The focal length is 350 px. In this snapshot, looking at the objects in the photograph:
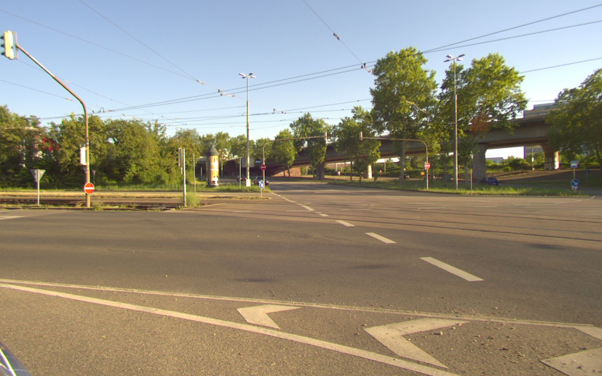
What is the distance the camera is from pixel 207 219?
43.2ft

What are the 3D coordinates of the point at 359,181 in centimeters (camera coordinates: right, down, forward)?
(1010, -112, 6223)

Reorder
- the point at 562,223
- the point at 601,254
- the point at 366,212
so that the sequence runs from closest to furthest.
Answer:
the point at 601,254 < the point at 562,223 < the point at 366,212

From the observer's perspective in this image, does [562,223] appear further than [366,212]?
No

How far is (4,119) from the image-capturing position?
193ft

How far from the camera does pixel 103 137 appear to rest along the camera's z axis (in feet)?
202

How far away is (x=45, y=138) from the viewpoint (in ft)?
191

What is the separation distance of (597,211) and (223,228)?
15906 millimetres

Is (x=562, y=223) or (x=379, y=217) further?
(x=379, y=217)

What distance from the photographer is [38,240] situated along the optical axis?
8.80 meters

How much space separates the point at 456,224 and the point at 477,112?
43.5 metres

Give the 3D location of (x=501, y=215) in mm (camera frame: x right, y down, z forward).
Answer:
(7805, 1027, 14263)

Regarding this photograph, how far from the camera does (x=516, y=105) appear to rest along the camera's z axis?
144 feet

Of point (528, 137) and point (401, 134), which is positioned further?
point (528, 137)

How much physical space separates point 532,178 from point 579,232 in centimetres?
8221

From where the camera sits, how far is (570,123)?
55699 mm

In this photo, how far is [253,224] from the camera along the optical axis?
1156 centimetres

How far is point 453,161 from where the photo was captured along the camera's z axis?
47129 mm

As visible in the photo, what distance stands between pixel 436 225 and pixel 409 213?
13.1 ft

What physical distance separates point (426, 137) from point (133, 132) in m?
50.2

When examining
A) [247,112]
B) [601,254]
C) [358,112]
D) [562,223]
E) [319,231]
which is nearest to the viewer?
[601,254]

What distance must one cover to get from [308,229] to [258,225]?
1.87m

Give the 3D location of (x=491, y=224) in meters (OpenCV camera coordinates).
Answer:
(5.95, 1.11, 11.43)
